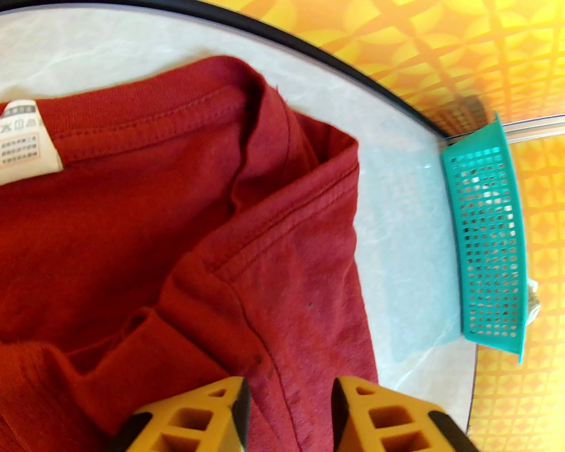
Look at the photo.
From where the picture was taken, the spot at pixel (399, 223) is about 22.8 centimeters away.
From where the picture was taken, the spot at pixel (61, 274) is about 6.7 centimeters away.
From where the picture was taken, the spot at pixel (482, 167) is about 31.1 centimeters away.
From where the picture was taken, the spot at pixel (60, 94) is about 6.6 centimeters away.
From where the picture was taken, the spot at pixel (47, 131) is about 6.4 centimeters away.
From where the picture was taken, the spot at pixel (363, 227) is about 18.4 centimeters away.
